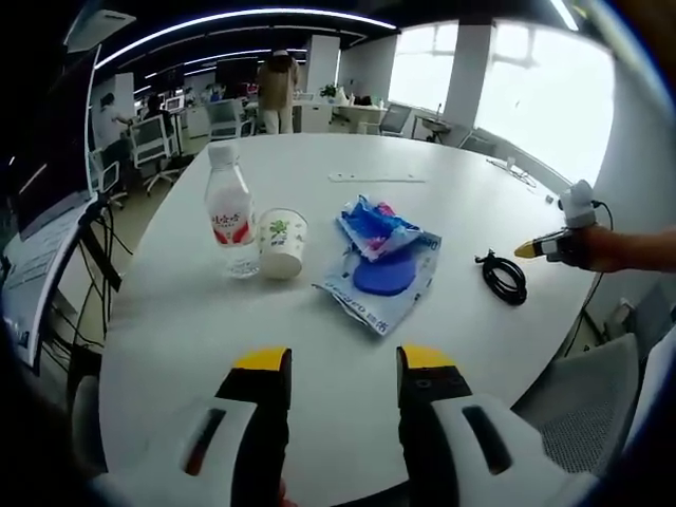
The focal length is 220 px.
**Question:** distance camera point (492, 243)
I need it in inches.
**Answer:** 16.4 in

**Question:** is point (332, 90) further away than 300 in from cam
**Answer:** No

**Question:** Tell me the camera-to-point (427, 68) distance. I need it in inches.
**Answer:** 103.2 in

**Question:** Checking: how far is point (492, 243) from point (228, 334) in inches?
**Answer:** 20.2 in

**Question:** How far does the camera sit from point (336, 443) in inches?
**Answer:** 5.7 in

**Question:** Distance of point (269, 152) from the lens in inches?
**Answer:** 27.2 in

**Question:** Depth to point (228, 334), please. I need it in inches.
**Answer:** 8.5 in

